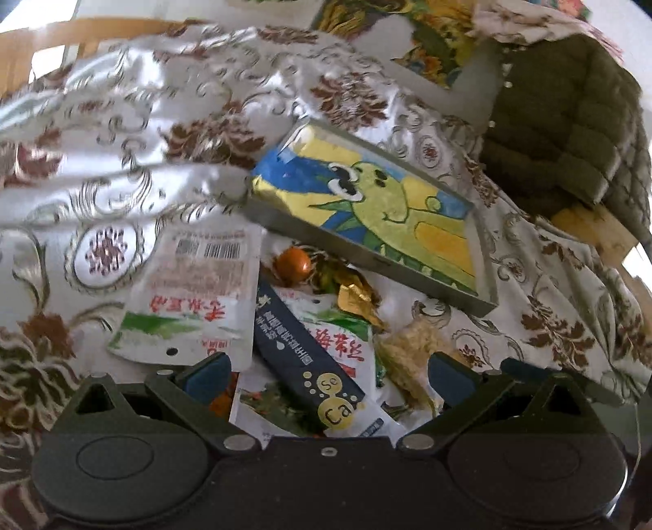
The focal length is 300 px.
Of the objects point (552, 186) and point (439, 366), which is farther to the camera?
point (552, 186)

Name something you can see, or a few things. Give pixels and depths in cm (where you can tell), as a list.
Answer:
- gold wrapper [359, 299]: 27.2 cm
- dark blue box [301, 359]: 19.7 cm
- white packet [195, 294]: 20.9 cm
- grey tray [484, 301]: 36.1 cm
- olive quilted jacket [571, 114]
- orange ball [292, 263]: 29.7 cm

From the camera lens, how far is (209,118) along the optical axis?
15.82 inches

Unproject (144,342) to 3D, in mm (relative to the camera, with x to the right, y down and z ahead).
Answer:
(-117, 40, 165)

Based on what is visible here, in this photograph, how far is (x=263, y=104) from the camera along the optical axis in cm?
43.3

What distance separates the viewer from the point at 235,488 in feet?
0.15

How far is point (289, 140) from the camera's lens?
0.41 m

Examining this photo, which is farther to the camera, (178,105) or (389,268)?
(178,105)

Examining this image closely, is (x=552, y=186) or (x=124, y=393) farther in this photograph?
(x=552, y=186)

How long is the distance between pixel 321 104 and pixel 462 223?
342mm

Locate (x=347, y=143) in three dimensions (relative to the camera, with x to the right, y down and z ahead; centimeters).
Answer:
(3.2, -23.7, 48.9)

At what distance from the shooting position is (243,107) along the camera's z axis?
41.9cm

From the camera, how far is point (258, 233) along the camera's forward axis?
0.884ft

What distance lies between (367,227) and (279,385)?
0.27 meters

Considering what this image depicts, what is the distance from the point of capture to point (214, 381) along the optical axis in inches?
4.57

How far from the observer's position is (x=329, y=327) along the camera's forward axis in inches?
9.21

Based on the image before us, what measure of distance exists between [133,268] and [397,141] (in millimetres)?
520

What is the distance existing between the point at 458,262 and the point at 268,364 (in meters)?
0.35
